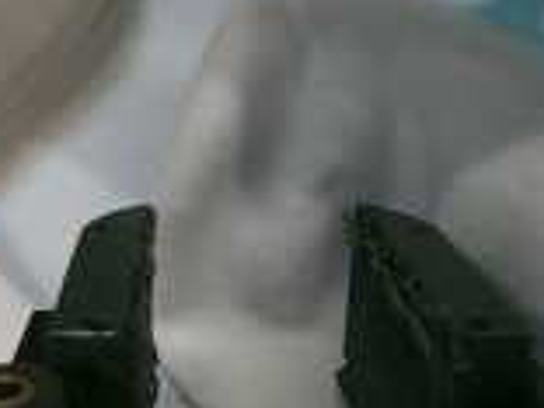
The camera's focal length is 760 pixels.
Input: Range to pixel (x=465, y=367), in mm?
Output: Pixel (x=465, y=367) sits about 72 millimeters away.
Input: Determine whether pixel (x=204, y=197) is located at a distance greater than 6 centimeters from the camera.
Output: Yep
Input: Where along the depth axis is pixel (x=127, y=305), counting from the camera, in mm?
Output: Approximately 75 millimeters.
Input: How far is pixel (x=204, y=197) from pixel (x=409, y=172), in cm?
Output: About 2.6 centimeters apart.
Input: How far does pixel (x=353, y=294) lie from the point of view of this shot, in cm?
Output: Approximately 9.2 centimeters.
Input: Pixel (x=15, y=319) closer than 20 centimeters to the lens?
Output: Yep
